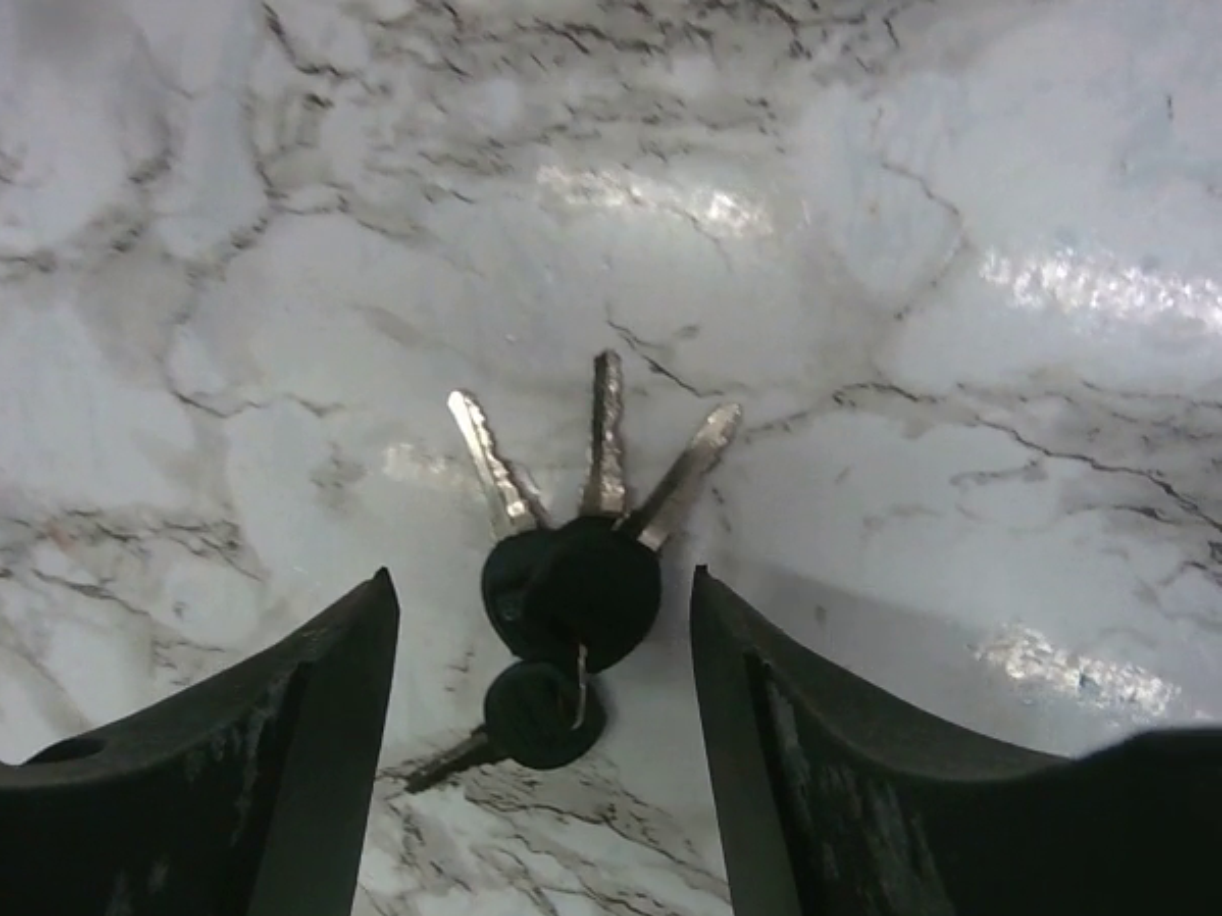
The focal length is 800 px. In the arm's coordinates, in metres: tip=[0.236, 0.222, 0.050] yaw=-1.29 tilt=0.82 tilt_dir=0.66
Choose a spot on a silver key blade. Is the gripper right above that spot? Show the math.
Silver key blade: pixel (657, 519)
Where the gripper would land: (580, 576)
Offset right in the picture: about 0.013 m
Offset up in the picture: about 0.011 m
Picture right, in the arm's axes = (cos(yaw), sin(yaw)) = (cos(-1.29), sin(-1.29)) = (0.277, -0.961)
Picture up, in the arm's axes = (-sin(yaw), cos(yaw)) = (0.961, 0.277)
Move = offset right * picture right + offset up * picture up = 0.013 * (0.277, -0.961) + 0.011 * (0.961, 0.277) = (0.014, -0.009) m
Target = tip + move = (0.236, 0.222) + (0.014, -0.009) = (0.250, 0.213) m
Length of the move = sqrt(0.014^2 + (-0.009)^2) = 0.017 m
Lined up (within 0.02 m)? 0.017 < 0.02, so yes
